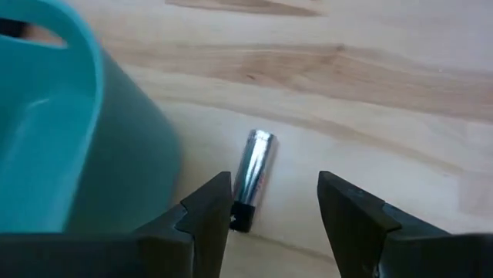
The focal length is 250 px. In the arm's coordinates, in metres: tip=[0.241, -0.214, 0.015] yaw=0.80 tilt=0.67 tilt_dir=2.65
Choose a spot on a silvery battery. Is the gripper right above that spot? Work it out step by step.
Silvery battery: at (253, 171)
Spot straight below the gripper: (278, 186)
Error right in the image ~ -0.013 m
Error up in the image ~ 0.007 m
Image right, in the arm's axes = (cos(yaw), sin(yaw)) = (cos(0.80), sin(0.80)) = (0.697, 0.717)
Image up, in the arm's axes = (-sin(yaw), cos(yaw)) = (-0.717, 0.697)
Move = error right * image right + error up * image up = -0.013 * (0.697, 0.717) + 0.007 * (-0.717, 0.697) = (-0.014, -0.004) m
Target = tip + move = (0.241, -0.214) + (-0.014, -0.004) = (0.227, -0.218) m
Distance to move = sqrt((-0.014)**2 + (-0.004)**2) = 0.015 m
Lined up (within 0.02 m)? 0.015 < 0.02, so yes
